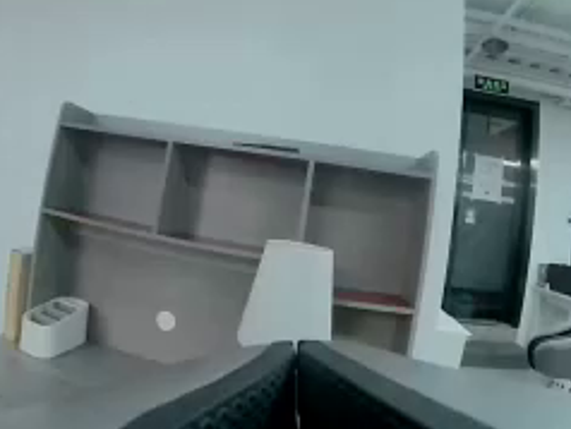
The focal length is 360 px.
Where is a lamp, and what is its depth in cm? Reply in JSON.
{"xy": [286, 291], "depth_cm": 57.5}
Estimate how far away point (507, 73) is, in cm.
369.5
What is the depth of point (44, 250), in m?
0.803
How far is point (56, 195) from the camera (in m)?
0.829
